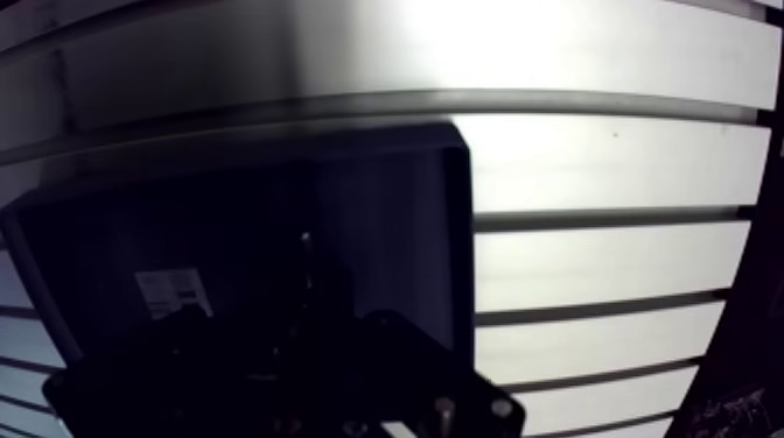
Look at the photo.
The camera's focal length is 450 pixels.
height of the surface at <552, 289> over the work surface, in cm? approx. 0.0 cm
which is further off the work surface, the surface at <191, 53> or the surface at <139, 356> the surface at <139, 356>
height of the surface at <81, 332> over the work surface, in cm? approx. 1.8 cm
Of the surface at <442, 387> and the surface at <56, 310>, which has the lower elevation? the surface at <56, 310>
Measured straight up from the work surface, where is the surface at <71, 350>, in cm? approx. 2.7 cm
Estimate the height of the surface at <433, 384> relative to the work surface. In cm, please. approx. 8.7 cm
